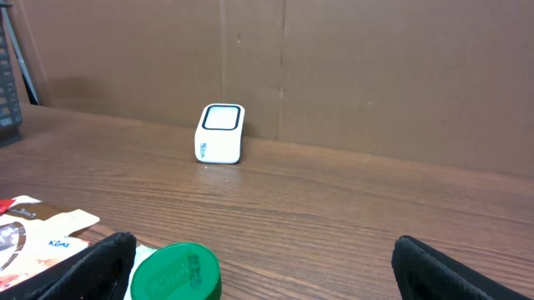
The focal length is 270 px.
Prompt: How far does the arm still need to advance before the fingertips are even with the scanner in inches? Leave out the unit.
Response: 16.4

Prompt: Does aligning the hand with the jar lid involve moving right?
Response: no

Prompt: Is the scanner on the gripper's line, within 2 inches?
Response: no

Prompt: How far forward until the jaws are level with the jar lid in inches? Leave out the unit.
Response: 3.0

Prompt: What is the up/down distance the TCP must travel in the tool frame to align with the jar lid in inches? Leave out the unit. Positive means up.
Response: -4.0

